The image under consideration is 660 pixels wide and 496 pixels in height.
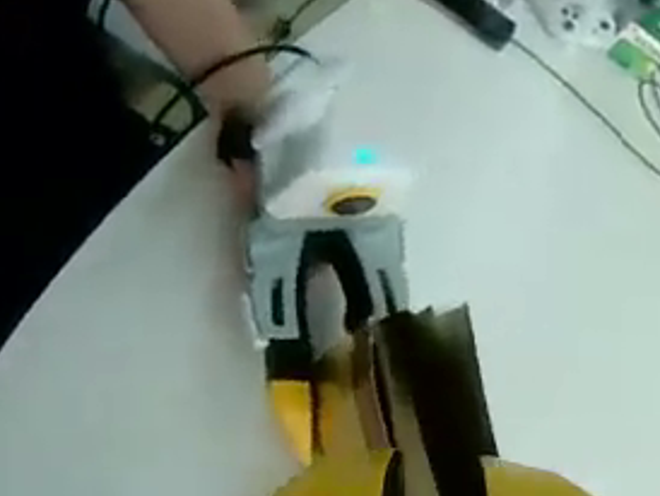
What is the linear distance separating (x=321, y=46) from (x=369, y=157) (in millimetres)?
260

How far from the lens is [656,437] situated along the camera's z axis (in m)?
0.372

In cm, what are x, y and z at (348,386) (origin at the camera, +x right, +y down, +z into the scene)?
(0.6, 5.8, 21.2)

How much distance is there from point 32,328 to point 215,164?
17.2cm

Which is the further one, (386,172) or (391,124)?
(391,124)

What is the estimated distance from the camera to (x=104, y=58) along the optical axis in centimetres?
47.6

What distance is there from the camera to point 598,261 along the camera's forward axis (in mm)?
442

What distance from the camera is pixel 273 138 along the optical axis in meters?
0.241

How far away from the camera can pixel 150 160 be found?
0.455 metres

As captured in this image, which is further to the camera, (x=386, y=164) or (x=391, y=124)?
(x=391, y=124)

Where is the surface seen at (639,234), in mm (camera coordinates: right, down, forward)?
(332, -11, 481)

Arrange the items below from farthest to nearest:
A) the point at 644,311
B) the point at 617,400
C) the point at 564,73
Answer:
the point at 564,73 > the point at 644,311 > the point at 617,400

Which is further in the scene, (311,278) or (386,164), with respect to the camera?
(311,278)

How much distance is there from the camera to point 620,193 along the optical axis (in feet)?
1.642

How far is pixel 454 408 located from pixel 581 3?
65.0 cm

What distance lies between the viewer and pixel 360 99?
1.421ft

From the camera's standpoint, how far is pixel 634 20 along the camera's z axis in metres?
0.573

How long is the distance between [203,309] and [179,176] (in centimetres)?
9.6

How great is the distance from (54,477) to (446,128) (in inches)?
16.50

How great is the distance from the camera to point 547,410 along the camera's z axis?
0.356 metres

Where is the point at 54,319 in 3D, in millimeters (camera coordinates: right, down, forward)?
(-172, 45, 281)

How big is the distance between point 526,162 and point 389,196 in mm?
279

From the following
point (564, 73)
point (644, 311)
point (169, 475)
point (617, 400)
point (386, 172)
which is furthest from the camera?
point (564, 73)
